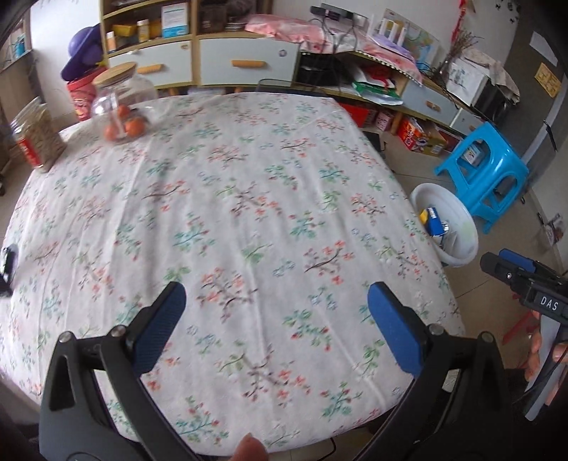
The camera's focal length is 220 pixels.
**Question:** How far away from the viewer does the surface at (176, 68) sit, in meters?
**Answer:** Around 0.623 m.

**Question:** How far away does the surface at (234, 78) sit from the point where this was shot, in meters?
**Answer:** 0.707 m, roughly.

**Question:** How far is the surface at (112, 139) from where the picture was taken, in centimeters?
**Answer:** About 27.9 cm from the camera.

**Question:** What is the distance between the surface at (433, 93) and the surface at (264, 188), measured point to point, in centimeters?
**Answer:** Around 116.0 cm.

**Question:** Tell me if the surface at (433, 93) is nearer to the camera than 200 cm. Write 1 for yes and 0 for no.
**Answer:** 1

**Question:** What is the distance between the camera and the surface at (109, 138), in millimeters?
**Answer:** The surface at (109, 138) sits about 276 mm away.

